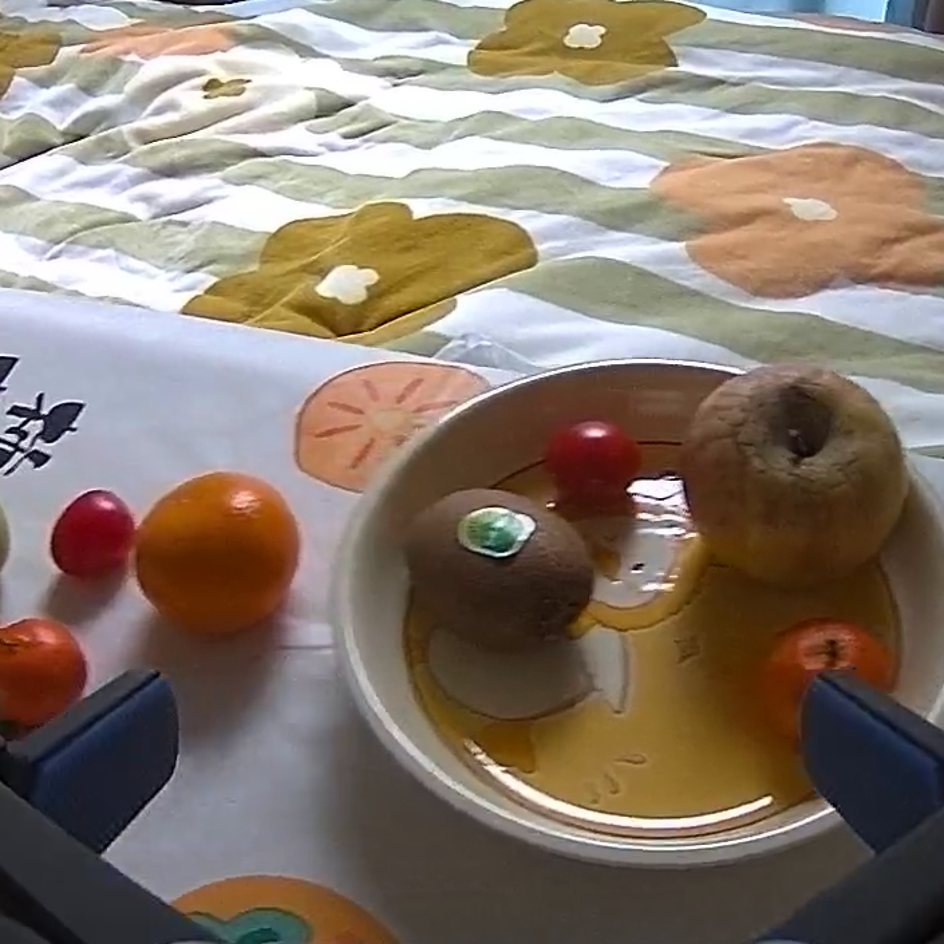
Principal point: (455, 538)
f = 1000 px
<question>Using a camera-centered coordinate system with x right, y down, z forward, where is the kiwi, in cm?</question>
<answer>(0.5, 3.7, 29.5)</answer>
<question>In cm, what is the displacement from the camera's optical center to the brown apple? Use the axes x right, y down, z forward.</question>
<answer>(9.2, 1.0, 28.6)</answer>
